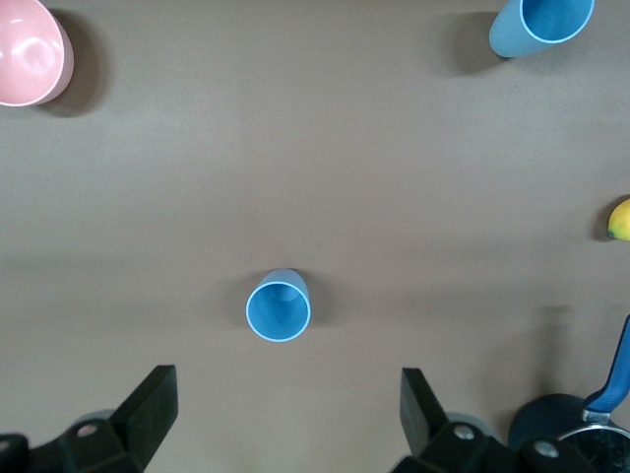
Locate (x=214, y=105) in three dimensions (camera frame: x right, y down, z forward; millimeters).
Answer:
(-141, -180, 519)

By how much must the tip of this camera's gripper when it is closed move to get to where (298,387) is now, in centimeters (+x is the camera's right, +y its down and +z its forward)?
(-1.9, 17.6, 43.4)

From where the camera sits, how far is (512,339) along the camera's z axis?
22.90 inches

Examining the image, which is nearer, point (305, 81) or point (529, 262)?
point (305, 81)

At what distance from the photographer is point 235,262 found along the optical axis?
0.56 m

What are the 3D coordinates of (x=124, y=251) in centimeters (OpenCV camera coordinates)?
(-28.3, 2.0, 55.7)

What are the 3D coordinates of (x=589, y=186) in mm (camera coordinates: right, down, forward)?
(387, -73, 538)

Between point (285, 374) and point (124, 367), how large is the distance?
0.25 metres

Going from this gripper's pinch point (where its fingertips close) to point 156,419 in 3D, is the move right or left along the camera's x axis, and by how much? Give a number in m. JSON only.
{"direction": "left", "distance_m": 0.045}

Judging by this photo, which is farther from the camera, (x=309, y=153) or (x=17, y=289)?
(x=17, y=289)

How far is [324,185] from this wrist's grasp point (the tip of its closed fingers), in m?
0.40

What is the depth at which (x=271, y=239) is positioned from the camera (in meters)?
0.55

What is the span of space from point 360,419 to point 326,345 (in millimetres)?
140

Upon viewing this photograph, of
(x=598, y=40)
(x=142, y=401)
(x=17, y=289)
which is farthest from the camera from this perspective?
(x=17, y=289)

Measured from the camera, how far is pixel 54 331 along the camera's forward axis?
0.58m

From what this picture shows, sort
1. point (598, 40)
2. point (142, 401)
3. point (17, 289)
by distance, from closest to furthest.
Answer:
1. point (142, 401)
2. point (598, 40)
3. point (17, 289)

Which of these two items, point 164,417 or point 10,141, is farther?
point 10,141

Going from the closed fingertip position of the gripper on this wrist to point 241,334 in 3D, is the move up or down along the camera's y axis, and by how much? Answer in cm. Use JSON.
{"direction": "down", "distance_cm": 8.7}

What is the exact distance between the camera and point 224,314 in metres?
0.57

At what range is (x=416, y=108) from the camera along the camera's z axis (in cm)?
51.9

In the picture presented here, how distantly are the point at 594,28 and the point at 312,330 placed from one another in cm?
56.6

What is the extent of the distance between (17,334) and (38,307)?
5.8cm

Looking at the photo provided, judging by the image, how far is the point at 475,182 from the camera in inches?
21.15

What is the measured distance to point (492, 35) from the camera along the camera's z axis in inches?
19.30

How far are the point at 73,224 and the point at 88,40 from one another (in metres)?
0.25

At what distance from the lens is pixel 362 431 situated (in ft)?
2.01

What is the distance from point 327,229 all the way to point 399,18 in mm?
297
